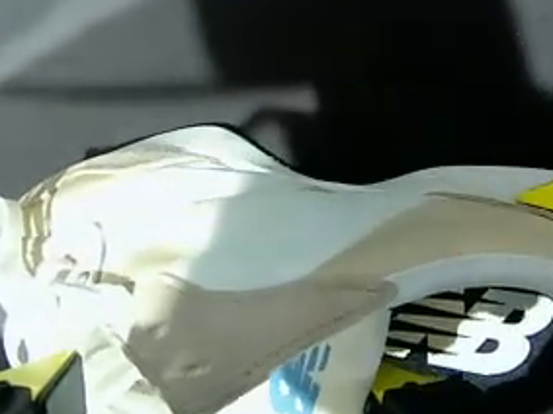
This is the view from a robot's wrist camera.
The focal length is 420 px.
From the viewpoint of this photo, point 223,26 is 164 mm away.
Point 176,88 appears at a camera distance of 178 mm.
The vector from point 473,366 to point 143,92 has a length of 180 mm.
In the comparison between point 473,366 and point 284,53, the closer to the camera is point 473,366.
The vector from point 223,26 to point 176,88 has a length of 36 mm.
